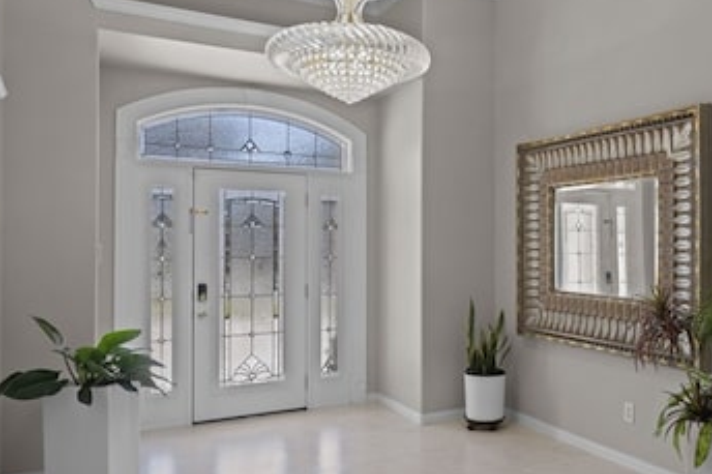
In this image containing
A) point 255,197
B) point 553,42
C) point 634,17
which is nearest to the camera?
point 634,17

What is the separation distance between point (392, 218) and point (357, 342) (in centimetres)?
114

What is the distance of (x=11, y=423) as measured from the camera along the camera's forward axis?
13.7 ft

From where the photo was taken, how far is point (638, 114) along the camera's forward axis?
3.93 m

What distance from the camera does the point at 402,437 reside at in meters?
4.86

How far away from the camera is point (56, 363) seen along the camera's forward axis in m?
4.22

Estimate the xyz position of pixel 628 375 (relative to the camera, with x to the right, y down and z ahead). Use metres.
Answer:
(1.68, 0.86, 3.97)

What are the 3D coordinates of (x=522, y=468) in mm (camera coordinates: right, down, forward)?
(1026, 1425, 4055)

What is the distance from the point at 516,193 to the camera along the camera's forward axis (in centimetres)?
501

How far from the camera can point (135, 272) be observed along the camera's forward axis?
5.38 metres

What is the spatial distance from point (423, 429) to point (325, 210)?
2028 millimetres

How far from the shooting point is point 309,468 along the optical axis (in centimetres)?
428

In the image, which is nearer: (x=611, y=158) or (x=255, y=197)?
(x=611, y=158)

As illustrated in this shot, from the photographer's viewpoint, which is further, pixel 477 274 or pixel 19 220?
pixel 477 274

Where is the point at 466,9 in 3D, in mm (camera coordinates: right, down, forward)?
(878, -1781, 5278)

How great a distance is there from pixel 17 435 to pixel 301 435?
174cm

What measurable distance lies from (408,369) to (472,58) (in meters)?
2.51

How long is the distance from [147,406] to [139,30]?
2.71 m

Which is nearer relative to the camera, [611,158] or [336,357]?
[611,158]

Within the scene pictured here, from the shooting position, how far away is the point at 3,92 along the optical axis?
11.6ft

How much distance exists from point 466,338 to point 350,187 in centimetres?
168

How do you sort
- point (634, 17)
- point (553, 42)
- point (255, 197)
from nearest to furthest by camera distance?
1. point (634, 17)
2. point (553, 42)
3. point (255, 197)

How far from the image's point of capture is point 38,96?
13.9ft
